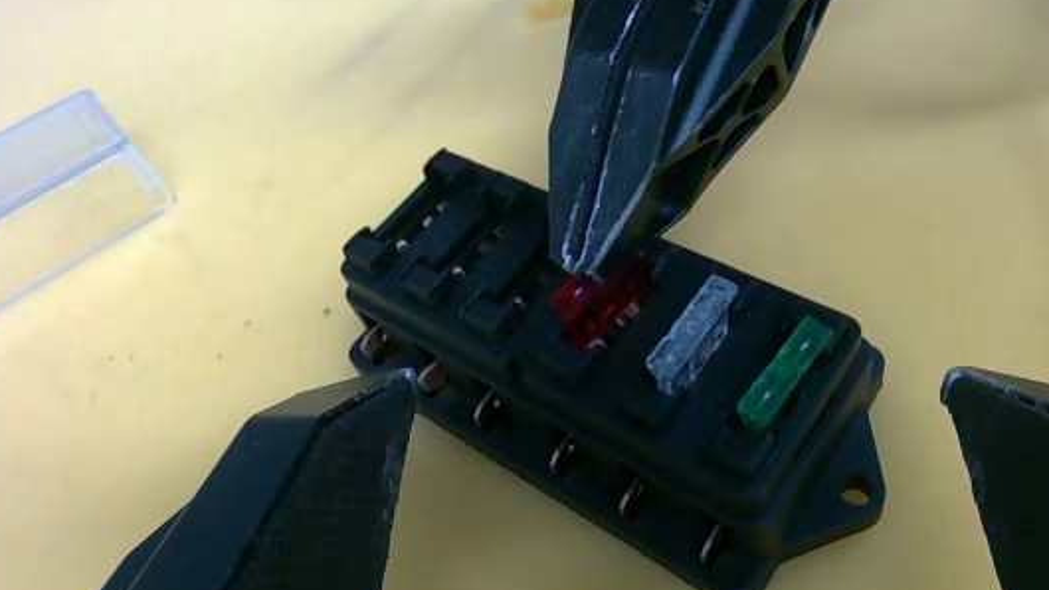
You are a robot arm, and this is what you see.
So that the arms' paths don't cross, which object should the left-hand arm in the image handle, the green fuse at pixel 784,375 or the red fuse at pixel 588,303?

The red fuse

Is the green fuse at pixel 784,375's pixel column index in the image higher than the red fuse at pixel 588,303's?

Yes

